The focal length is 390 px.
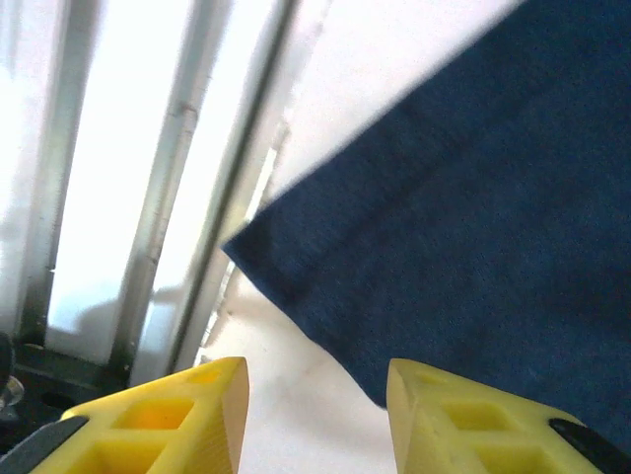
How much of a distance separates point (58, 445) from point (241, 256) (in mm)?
64

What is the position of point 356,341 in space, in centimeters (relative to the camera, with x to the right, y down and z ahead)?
(1.4, 3.3, 12.3)

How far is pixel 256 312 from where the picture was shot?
123mm

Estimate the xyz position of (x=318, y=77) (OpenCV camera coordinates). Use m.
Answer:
(0.001, -0.041, 0.099)

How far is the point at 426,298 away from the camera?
11.7 cm

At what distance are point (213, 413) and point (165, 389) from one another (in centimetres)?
1.3

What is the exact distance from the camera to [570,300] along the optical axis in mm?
118

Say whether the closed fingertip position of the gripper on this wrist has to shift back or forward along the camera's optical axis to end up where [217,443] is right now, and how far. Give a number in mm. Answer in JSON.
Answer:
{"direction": "back", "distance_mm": 25}

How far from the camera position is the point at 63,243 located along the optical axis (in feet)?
0.375

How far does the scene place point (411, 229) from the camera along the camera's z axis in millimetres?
109

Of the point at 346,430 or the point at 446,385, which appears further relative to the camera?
the point at 346,430

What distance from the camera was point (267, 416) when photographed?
0.454 ft

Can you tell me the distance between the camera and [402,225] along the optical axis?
0.356ft

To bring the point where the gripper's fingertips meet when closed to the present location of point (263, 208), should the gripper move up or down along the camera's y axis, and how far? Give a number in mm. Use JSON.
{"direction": "up", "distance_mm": 42}

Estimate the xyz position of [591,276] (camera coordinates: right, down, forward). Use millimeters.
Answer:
(83, 12, 115)

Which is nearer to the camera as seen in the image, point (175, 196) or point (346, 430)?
point (175, 196)

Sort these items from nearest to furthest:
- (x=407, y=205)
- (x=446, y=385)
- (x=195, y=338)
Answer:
(x=446, y=385) < (x=407, y=205) < (x=195, y=338)

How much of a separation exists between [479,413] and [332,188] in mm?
63

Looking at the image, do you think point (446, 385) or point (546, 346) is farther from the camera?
point (546, 346)

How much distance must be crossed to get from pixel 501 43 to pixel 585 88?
24 millimetres

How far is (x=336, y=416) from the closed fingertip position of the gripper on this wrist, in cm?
5.4

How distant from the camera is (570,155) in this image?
0.333 feet

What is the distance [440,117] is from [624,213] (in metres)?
0.060

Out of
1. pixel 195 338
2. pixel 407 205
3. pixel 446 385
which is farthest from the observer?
pixel 195 338

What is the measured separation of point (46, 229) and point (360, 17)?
0.347ft

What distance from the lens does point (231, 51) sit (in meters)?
0.095

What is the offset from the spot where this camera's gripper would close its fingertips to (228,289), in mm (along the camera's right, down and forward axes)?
(-28, -17, 26)
